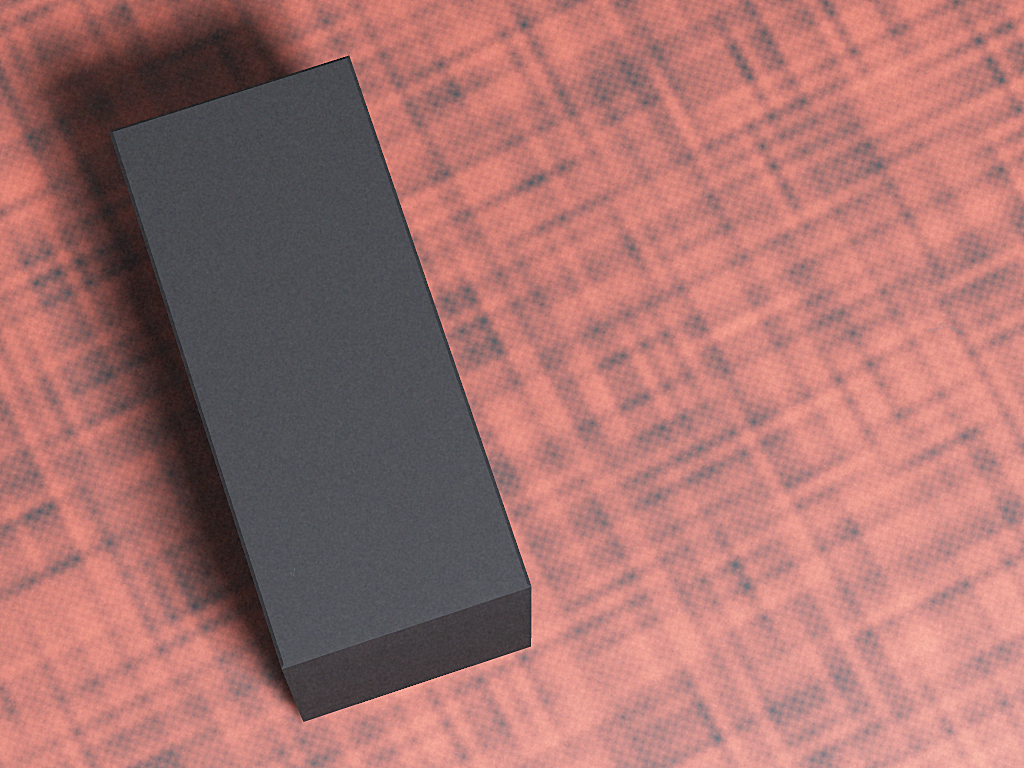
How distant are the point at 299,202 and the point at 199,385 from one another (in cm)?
3.5

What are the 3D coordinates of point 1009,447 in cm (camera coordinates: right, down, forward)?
(8.8, 1.1, 57.7)

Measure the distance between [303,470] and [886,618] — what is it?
11.2 cm

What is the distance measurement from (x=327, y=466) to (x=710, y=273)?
0.10 meters

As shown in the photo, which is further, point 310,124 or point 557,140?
point 557,140

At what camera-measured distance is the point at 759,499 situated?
57.4cm

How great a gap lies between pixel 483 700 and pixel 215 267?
0.303 ft

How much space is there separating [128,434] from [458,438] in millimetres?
81

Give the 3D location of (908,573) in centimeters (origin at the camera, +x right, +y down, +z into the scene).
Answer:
(6.9, 3.3, 57.1)

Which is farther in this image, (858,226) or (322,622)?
(858,226)

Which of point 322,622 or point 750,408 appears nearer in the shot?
point 322,622

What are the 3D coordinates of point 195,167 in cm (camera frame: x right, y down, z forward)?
(-5.2, -3.5, 53.5)

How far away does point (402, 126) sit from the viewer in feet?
1.94

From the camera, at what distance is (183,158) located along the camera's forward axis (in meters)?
0.54

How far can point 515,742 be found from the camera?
22.18 inches

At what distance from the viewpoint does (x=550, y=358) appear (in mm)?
581

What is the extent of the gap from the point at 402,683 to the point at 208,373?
0.230 feet

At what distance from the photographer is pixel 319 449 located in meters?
0.52

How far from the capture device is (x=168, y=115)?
537mm

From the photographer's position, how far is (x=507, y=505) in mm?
574

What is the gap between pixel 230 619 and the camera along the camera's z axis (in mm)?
569
